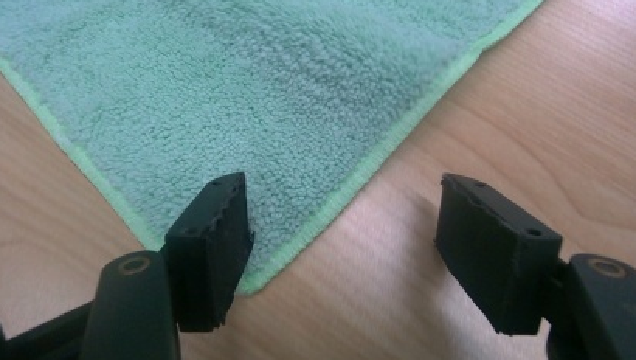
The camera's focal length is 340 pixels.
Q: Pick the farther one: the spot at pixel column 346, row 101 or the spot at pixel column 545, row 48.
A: the spot at pixel column 545, row 48
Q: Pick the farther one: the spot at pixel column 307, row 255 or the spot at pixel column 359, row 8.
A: the spot at pixel column 359, row 8
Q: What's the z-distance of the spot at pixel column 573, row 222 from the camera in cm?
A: 11.2 cm
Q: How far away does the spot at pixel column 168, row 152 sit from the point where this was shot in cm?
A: 10.3 cm
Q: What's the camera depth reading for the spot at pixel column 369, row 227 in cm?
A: 11.1 cm
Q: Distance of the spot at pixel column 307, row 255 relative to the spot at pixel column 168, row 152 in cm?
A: 5.3 cm
